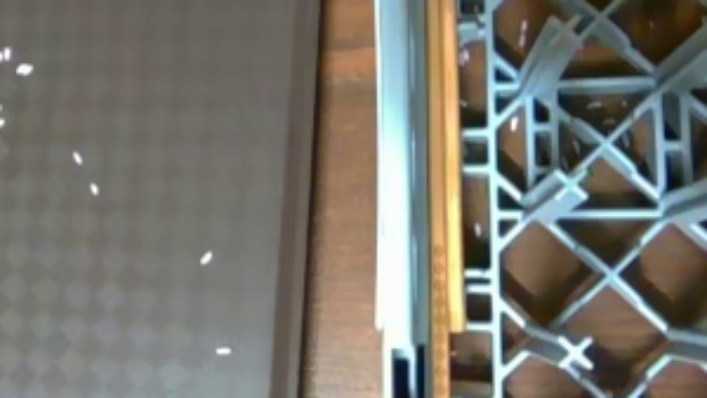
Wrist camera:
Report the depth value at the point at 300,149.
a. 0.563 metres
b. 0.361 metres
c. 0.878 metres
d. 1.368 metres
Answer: b. 0.361 metres
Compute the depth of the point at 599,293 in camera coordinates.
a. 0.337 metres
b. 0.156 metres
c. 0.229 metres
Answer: a. 0.337 metres
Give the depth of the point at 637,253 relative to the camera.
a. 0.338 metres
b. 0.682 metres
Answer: a. 0.338 metres
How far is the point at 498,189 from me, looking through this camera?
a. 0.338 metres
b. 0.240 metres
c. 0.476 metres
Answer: a. 0.338 metres
